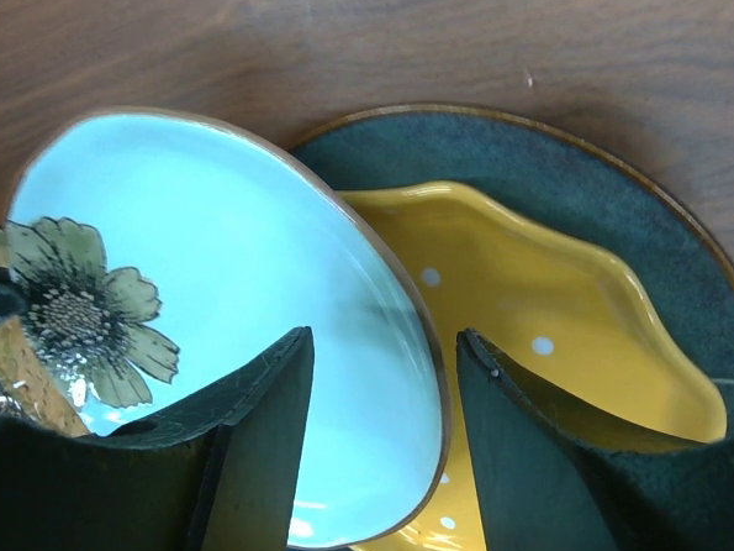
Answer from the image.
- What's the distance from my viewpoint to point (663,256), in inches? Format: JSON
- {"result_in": 5.0}
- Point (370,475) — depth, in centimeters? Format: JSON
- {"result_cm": 19.2}
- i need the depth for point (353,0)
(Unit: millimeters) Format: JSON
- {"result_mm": 199}
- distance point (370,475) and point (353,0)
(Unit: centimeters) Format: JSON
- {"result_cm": 19.2}
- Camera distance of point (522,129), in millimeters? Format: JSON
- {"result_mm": 133}
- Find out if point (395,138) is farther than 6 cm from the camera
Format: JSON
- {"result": true}
